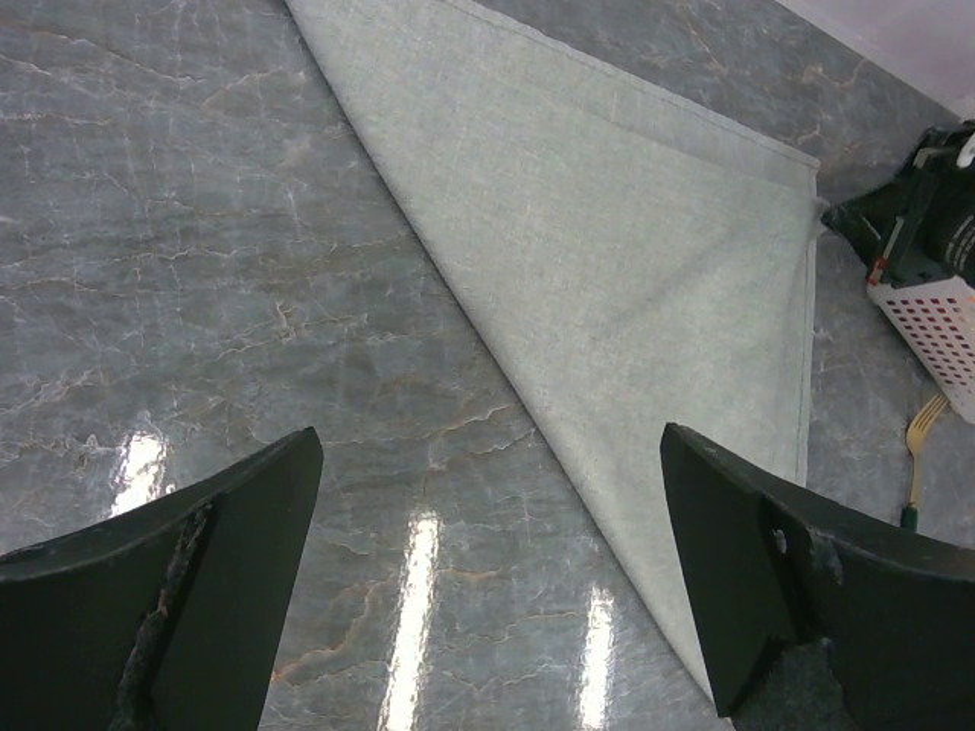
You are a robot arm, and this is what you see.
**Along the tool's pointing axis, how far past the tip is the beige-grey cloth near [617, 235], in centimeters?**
26.7 cm.

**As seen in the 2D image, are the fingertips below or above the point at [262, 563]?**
Above.

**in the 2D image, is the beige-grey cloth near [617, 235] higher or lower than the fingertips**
Higher.

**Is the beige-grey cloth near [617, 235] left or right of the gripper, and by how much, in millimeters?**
Right by 90 mm.

